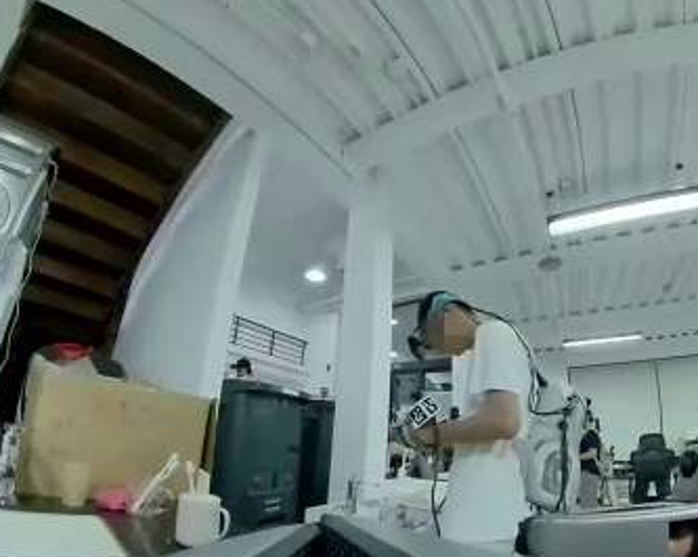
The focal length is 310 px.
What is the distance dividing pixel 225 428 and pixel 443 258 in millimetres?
2656

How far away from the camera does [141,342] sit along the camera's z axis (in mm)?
1727

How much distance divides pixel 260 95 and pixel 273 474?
1883mm

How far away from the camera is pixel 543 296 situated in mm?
3696

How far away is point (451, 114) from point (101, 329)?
9.182 feet

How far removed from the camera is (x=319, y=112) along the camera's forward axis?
1.870 meters

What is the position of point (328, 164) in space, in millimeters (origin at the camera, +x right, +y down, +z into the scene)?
(-119, -687, 1923)

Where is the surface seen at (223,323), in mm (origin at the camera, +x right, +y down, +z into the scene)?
(-517, 171, 1237)

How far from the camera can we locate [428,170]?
2.280m

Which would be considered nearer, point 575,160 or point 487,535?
point 487,535

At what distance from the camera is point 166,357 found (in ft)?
4.535

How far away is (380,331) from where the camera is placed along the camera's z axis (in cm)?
180.5

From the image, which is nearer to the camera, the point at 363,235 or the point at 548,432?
the point at 548,432

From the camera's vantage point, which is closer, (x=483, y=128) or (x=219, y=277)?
(x=219, y=277)

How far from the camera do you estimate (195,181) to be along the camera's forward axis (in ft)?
7.050

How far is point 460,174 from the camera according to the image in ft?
7.490

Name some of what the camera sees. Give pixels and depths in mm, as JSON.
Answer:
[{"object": "cup", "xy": [202, 516], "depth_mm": 419}]

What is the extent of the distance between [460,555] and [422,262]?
2976mm
